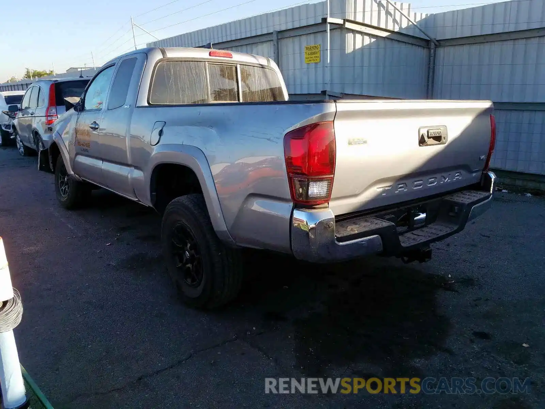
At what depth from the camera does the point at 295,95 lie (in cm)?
928

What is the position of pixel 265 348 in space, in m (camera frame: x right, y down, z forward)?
(-0.05, 1.01, 3.07)

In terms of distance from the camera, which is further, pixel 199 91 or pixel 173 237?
pixel 199 91

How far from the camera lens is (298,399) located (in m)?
2.58

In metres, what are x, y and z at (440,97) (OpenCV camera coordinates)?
(3.38, -2.14, 8.77)

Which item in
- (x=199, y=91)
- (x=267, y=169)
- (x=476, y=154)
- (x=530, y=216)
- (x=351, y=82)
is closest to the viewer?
(x=267, y=169)

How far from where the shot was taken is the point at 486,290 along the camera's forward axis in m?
3.90

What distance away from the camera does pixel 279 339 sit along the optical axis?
317cm

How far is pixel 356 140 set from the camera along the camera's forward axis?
2.70 meters

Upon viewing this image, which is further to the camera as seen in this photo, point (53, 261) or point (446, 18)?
point (446, 18)

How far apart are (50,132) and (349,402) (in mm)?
8306

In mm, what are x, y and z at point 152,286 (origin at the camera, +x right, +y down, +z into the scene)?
(-1118, 759, 4066)

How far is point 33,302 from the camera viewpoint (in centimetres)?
380

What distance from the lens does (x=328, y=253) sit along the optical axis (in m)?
2.63

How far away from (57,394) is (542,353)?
316cm

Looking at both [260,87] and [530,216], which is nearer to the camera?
[260,87]

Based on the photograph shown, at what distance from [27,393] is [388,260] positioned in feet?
11.3

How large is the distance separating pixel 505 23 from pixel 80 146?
723 centimetres

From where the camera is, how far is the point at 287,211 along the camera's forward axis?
105 inches

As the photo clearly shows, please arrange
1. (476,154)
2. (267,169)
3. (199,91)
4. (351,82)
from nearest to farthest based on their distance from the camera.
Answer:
(267,169) < (476,154) < (199,91) < (351,82)

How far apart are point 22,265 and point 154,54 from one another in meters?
2.61

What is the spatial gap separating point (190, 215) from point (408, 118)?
5.73 feet

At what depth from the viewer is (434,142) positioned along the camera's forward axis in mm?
3135
